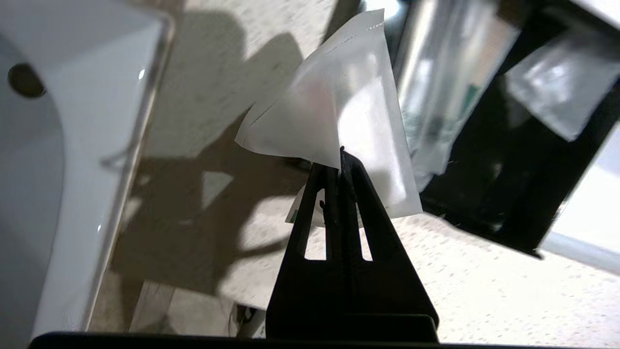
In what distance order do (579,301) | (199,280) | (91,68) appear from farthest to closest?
(579,301) > (199,280) > (91,68)

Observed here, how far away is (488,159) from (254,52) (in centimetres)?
21.1

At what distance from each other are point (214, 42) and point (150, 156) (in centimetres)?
9.6

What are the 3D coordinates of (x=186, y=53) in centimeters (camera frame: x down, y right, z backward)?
(-9.0, -8.9, -22.2)

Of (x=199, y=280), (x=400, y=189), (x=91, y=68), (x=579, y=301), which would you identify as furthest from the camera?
(x=579, y=301)

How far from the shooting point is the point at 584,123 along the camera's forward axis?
24.6cm

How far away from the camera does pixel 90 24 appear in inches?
8.45

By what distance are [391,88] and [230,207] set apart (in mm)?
161

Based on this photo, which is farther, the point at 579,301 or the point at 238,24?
the point at 579,301

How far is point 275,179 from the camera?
250 mm

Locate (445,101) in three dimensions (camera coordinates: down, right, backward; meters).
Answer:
(-0.064, 0.110, -0.257)

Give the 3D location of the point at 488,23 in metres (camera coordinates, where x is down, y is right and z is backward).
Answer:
(-0.123, 0.139, -0.244)

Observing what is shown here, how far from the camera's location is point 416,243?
280 millimetres

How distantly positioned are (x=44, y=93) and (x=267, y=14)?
174 mm

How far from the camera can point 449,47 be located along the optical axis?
24.8 centimetres

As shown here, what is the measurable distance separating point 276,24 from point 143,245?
19.7 centimetres

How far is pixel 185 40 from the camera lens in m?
0.22

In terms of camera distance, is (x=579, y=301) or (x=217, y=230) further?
(x=579, y=301)

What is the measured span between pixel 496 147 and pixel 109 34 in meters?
0.31

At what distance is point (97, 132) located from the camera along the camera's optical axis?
0.23m

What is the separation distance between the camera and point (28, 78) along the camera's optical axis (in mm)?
227

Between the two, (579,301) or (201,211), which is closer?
(201,211)

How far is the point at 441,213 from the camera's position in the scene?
0.27 meters
